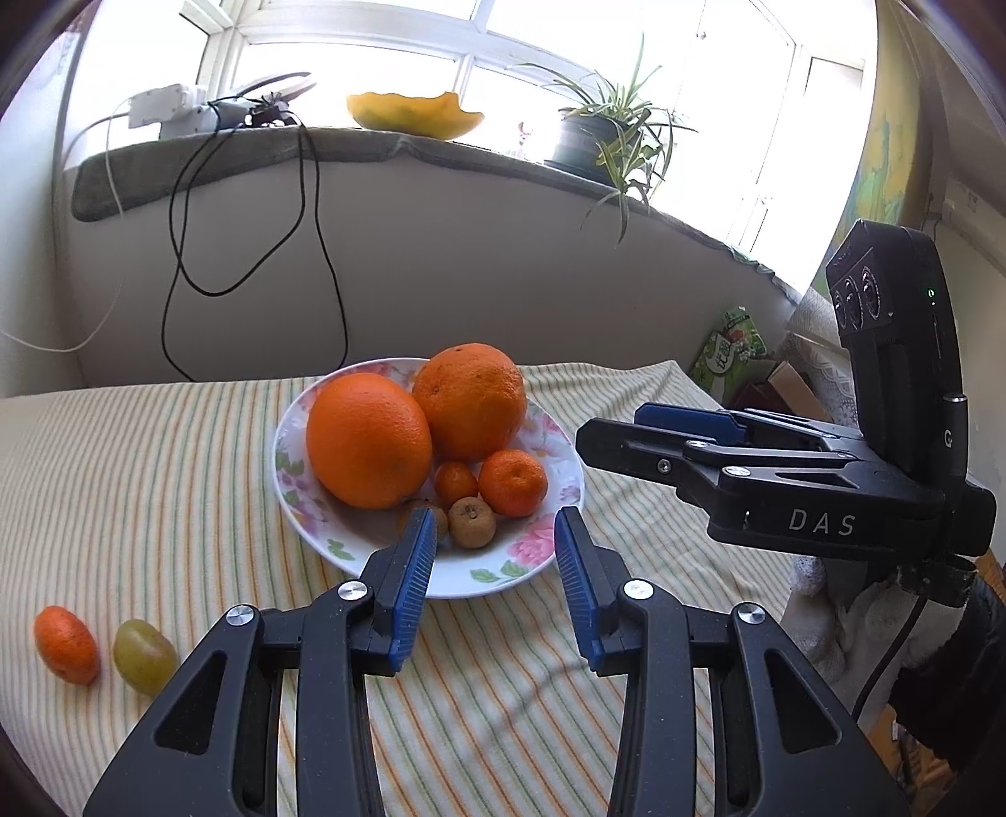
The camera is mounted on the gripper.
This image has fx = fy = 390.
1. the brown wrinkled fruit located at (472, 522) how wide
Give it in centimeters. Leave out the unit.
2.4
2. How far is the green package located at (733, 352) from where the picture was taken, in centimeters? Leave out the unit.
72.1
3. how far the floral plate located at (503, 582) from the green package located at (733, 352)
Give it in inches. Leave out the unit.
31.2
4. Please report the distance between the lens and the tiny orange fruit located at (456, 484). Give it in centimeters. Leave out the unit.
20.7
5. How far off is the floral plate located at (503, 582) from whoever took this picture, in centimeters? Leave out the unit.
16.0
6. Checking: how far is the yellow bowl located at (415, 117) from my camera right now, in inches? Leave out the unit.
13.5
